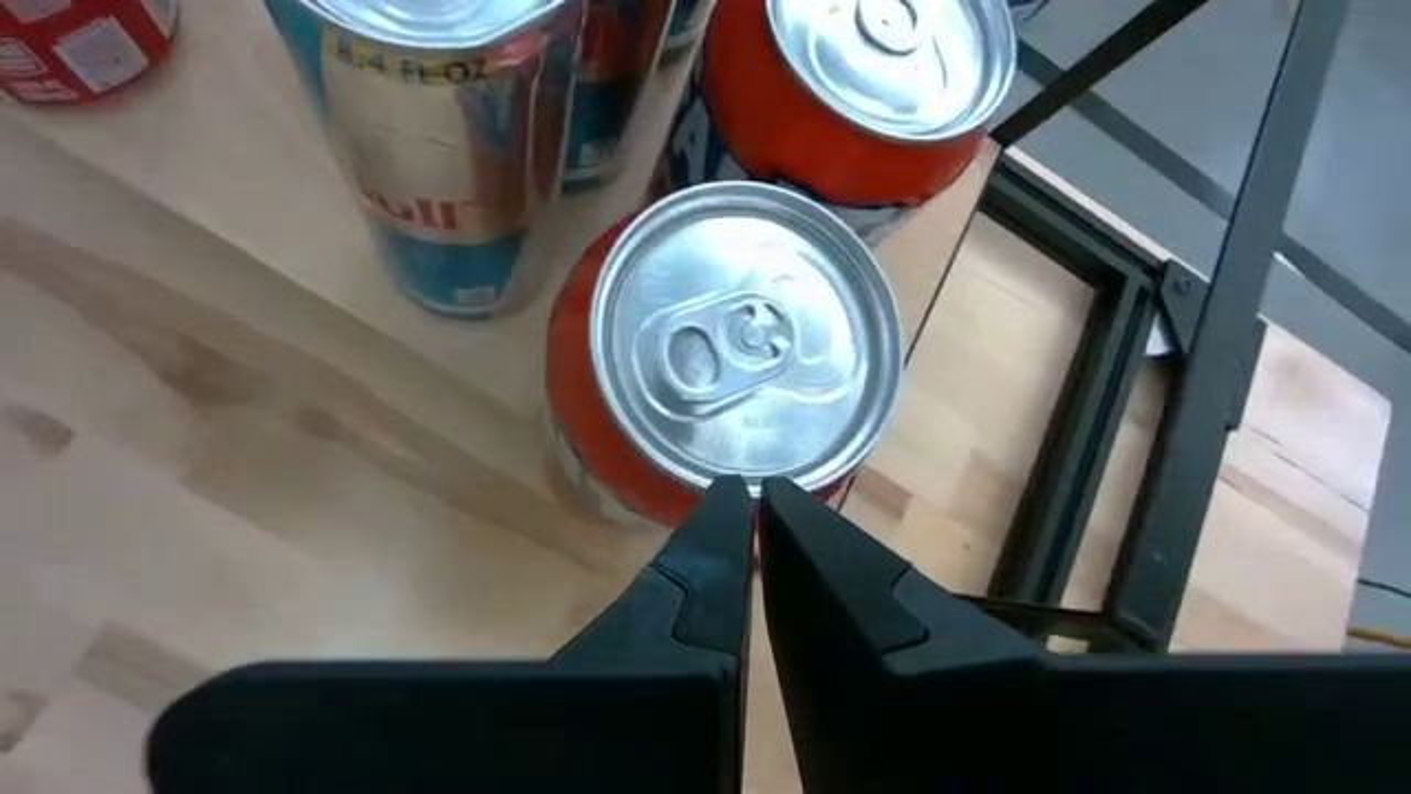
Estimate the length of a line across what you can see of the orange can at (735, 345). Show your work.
Actual span ≈ 6.1 cm
Edge pixels: (549, 376), (895, 320)
Apparent span = √((895 - 549)² + (376 - 320)²) = 351 px
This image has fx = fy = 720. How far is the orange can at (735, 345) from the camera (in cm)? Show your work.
Depth = focal length × actual span / apparent span = 720 × 6.1 / 351 = 12.5 cm
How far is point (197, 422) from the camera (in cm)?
24.3
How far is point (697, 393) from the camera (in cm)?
11.4
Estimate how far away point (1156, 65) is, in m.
1.585
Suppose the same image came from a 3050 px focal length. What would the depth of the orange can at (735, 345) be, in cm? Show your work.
Depth = focal length × actual span / apparent span = 3050 × 6.1 / 351 = 53.0 cm
